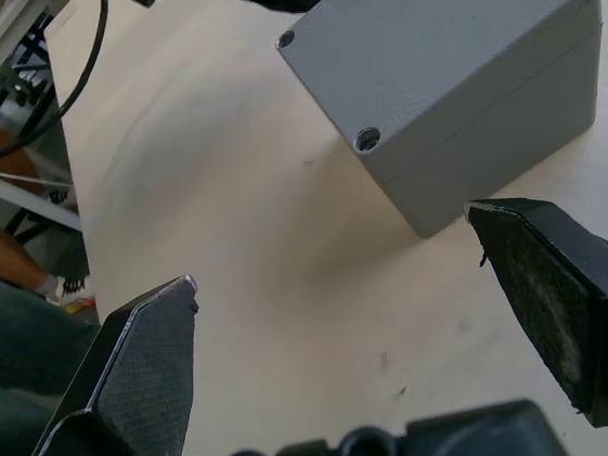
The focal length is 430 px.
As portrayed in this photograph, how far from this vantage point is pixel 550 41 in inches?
4.67

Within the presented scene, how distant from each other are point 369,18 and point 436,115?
4.8 centimetres

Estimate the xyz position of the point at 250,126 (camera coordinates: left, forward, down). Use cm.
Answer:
(3.3, 25.9, -6.2)

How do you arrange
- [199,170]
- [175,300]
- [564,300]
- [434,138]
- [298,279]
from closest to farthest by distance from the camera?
[564,300] < [175,300] < [434,138] < [298,279] < [199,170]

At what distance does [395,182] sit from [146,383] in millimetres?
96

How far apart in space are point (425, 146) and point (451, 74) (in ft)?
0.072

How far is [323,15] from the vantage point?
15.9 centimetres

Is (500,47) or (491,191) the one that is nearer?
(500,47)

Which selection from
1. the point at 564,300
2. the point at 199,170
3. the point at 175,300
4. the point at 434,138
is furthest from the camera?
the point at 199,170

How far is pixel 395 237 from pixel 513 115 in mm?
64

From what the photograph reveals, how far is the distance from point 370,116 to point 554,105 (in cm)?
6.4

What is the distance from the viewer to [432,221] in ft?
0.532

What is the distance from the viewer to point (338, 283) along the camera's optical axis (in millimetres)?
177

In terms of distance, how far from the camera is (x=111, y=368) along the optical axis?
6.6cm

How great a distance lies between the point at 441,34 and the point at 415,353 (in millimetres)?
105

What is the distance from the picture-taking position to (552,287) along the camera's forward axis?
0.071 meters

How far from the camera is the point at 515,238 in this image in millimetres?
82

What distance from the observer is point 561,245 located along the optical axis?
0.230 ft

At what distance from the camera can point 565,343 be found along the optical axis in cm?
7.1

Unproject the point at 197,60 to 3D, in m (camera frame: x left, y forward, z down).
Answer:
(0.083, 0.330, -0.131)

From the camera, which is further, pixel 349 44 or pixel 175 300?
pixel 349 44

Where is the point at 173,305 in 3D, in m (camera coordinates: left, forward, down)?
(0.029, 0.093, 0.017)

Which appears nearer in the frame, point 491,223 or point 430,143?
point 491,223
